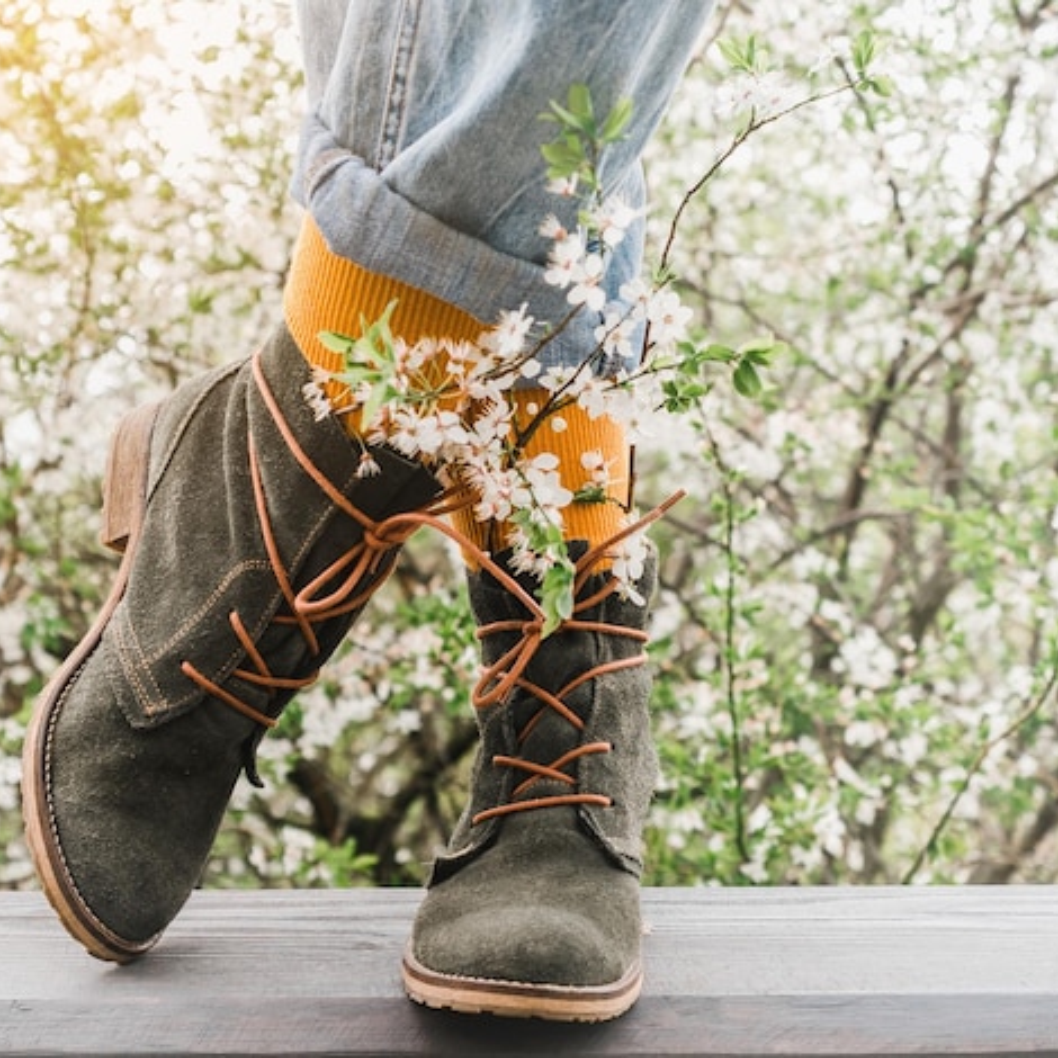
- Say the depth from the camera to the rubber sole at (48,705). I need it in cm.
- Maybe 92.6 cm.
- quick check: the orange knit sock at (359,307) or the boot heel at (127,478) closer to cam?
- Going with the orange knit sock.
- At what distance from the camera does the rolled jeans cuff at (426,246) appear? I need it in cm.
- Maybe 80.4 cm.
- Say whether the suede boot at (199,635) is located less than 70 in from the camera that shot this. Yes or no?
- yes
